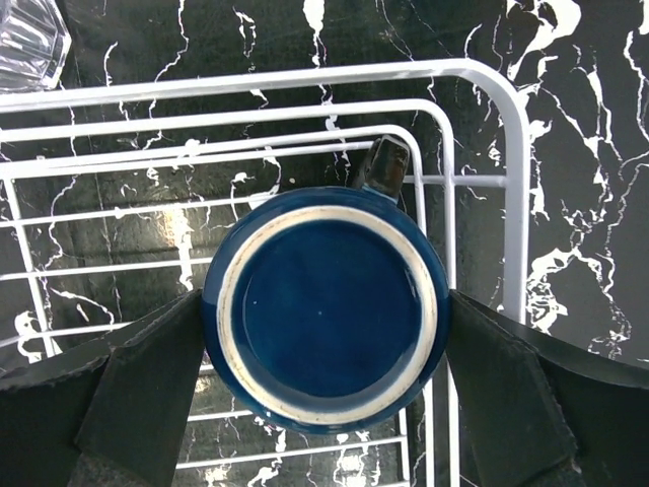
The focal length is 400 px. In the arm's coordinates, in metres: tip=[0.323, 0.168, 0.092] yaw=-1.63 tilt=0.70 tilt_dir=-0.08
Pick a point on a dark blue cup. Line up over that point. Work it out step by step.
Dark blue cup: pixel (326, 293)
Going straight down, the gripper lands at: (323, 299)
Error right in the image ≈ 0.002 m
Error up in the image ≈ 0.008 m
Image right, in the arm's axes = (cos(yaw), sin(yaw)) = (cos(-1.63), sin(-1.63)) = (-0.059, -0.998)
Image up, in the arm's axes = (-sin(yaw), cos(yaw)) = (0.998, -0.059)
Move = error right × image right + error up × image up = 0.002 × (-0.059, -0.998) + 0.008 × (0.998, -0.059) = (0.008, -0.002) m
Target = tip + move = (0.323, 0.168) + (0.008, -0.002) = (0.331, 0.166) m
Length of the move = √(0.008² + (-0.002)²) = 0.008 m
Lined up before moving (within 0.02 m)? 0.008 < 0.02, so yes
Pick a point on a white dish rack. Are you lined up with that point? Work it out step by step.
White dish rack: pixel (346, 139)
Going straight down, the gripper lands at: (323, 299)
Error right in the image ≈ 0.013 m
Error up in the image ≈ 0.066 m
Image right, in the arm's axes = (cos(yaw), sin(yaw)) = (cos(-1.63), sin(-1.63)) = (-0.059, -0.998)
Image up, in the arm's axes = (-sin(yaw), cos(yaw)) = (0.998, -0.059)
Move = error right × image right + error up × image up = 0.013 × (-0.059, -0.998) + 0.066 × (0.998, -0.059) = (0.065, -0.017) m
Target = tip + move = (0.323, 0.168) + (0.065, -0.017) = (0.388, 0.151) m
Length of the move = √(0.065² + (-0.017)²) = 0.067 m
Lined up (within 0.02 m)? 0.067 ≥ 0.02, so no
